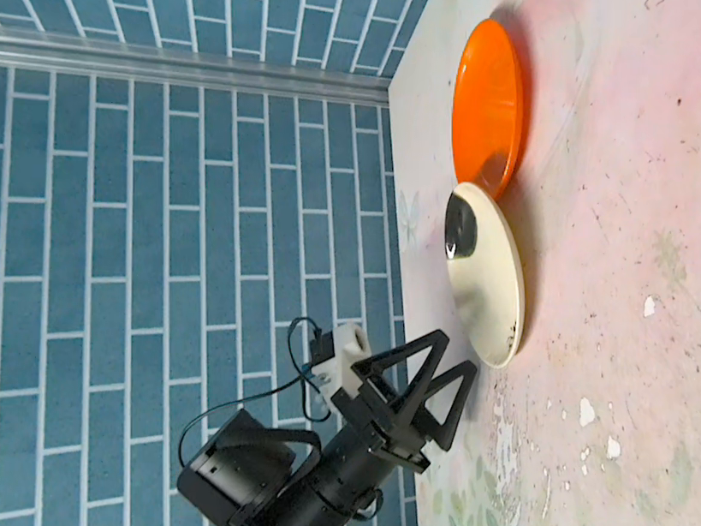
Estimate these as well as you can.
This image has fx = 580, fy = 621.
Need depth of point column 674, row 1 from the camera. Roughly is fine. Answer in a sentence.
The image puts point column 674, row 1 at a depth of 269 mm.

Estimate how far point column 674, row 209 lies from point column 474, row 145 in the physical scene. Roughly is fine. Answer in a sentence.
The distance separating point column 474, row 145 and point column 674, row 209 is roughly 274 mm.

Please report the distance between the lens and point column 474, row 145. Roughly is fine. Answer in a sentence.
Point column 474, row 145 is at a depth of 528 mm.

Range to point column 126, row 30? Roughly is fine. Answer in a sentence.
Point column 126, row 30 sits 878 mm from the camera.

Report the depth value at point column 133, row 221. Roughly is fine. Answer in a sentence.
The depth at point column 133, row 221 is 887 mm.

